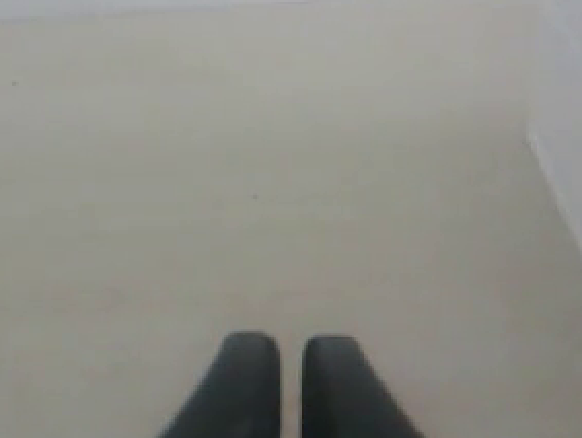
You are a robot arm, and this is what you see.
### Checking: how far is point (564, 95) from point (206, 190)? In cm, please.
17.1 cm

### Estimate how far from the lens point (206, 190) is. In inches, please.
19.0 in

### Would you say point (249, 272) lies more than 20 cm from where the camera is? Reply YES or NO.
YES

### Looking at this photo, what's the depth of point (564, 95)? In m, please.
0.423 m

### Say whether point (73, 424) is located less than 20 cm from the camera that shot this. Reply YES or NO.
NO

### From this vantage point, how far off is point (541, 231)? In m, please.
0.438 m

